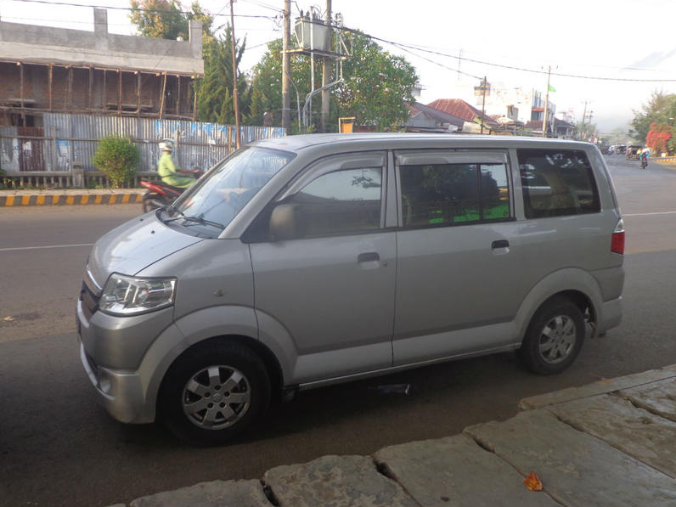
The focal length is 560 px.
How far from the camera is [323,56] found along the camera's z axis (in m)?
20.4

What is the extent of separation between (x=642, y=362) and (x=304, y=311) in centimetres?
329

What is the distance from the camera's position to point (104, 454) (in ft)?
10.4

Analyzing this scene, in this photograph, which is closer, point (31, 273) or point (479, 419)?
point (479, 419)

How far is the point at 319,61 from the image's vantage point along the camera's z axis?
26.3 metres

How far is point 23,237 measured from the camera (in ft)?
31.1

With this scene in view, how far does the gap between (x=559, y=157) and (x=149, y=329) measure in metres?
3.29

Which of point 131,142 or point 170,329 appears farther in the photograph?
point 131,142

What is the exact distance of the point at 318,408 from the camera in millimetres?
3833

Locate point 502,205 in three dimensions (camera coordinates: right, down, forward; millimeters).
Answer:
(1177, -342, 3996)

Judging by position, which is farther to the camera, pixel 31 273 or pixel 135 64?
pixel 135 64

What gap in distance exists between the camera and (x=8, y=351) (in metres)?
4.52

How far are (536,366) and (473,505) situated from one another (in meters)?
1.94

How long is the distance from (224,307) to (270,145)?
1.34 meters

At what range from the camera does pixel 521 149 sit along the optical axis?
4159 millimetres

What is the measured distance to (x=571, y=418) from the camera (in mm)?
3513

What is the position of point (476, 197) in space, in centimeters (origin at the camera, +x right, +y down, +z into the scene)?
(97, -39, 391)

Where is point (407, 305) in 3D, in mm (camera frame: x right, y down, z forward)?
(446, 333, 3601)

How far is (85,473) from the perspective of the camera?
2.99 metres

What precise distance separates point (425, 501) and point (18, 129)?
18.1m

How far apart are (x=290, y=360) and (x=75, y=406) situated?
5.11 feet

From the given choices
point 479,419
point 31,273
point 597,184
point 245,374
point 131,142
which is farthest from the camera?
point 131,142

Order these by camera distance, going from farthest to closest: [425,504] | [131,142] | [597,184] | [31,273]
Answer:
[131,142] > [31,273] > [597,184] > [425,504]
